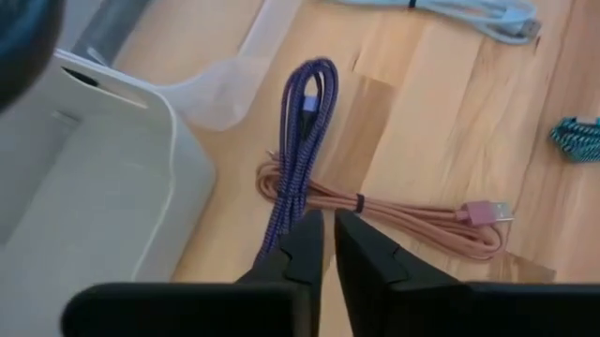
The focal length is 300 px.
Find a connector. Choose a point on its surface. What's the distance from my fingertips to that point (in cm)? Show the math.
Where the fingertips would meet: pixel (330, 224), depth ≈ 11.0 cm
Connector: pixel (486, 212), depth ≈ 19.9 cm
Ahead = object depth - fingertip depth = 19.9 - 11.0 = 8.9 cm
Right of the fingertips ≈ 11.2 cm
Down from the fingertips ≈ 0.8 cm
Straight-line distance = sqrt(ahead^2 + right^2 + down^2) = sqrt(8.9^2 + 11.2^2 + 0.8^2) = 14.3 cm
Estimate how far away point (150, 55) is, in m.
0.246
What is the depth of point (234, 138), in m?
0.225
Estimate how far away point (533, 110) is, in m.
0.213
